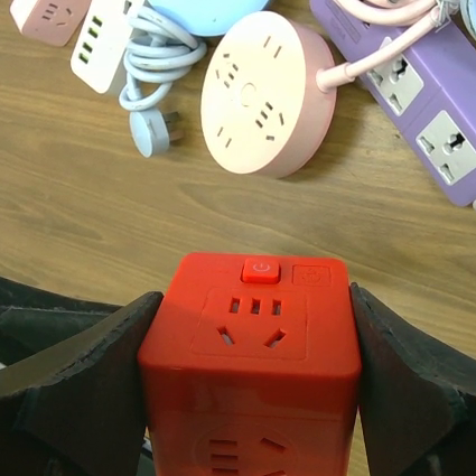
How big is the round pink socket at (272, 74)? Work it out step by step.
Actual size ≈ 9.0 cm
Opposite edges: (253, 172), (284, 18)
Size in pixels = √((284 - 253)² + (172 - 18)²) = 157 px
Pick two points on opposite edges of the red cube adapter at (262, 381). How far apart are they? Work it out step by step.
Actual size ≈ 5.5 cm
Opposite edges: (142, 376), (357, 386)
Size in pixels = √((357 - 142)² + (386 - 376)²) = 215 px
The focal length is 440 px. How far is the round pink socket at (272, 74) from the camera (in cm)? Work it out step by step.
Depth = focal length · actual size / size in pixels = 440 · 9.0 / 157 = 25.2 cm
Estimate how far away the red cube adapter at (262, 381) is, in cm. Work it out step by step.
Depth = focal length · actual size / size in pixels = 440 · 5.5 / 215 = 11.3 cm
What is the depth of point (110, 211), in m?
0.407
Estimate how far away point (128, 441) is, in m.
0.114
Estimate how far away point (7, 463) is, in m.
0.064
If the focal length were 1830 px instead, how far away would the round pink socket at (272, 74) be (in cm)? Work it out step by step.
Depth = focal length · actual size / size in pixels = 1830 · 9.0 / 157 = 104.9 cm
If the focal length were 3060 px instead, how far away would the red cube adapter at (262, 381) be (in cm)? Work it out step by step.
Depth = focal length · actual size / size in pixels = 3060 · 5.5 / 215 = 78.3 cm
